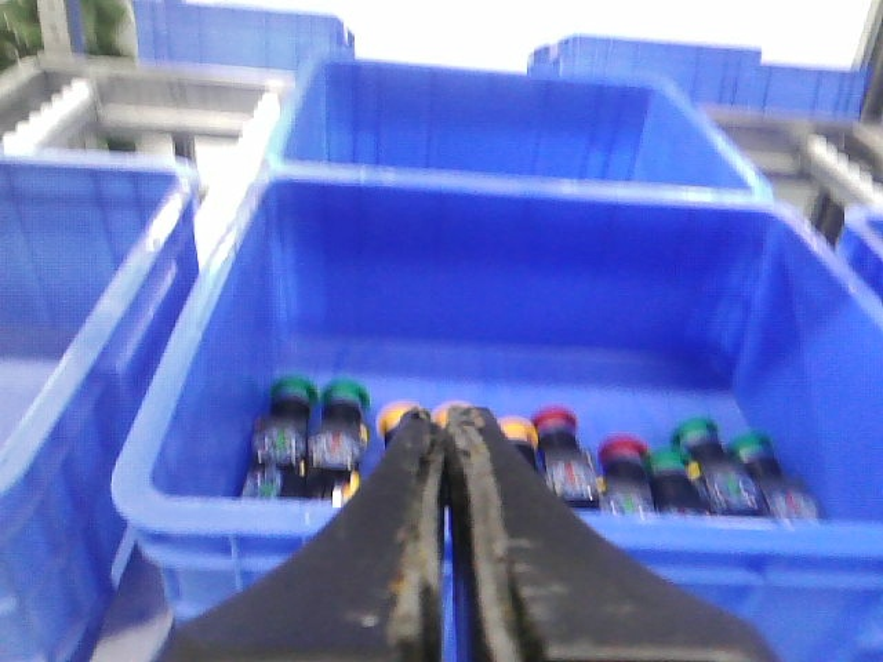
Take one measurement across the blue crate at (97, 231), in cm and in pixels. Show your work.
True span ≈ 32.8 cm
Edge pixels: (97, 157), (97, 633)
Span in pixels = 633 − 157 = 476 px
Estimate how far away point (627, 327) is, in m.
0.610
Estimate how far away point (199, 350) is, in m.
0.356
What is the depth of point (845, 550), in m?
0.292
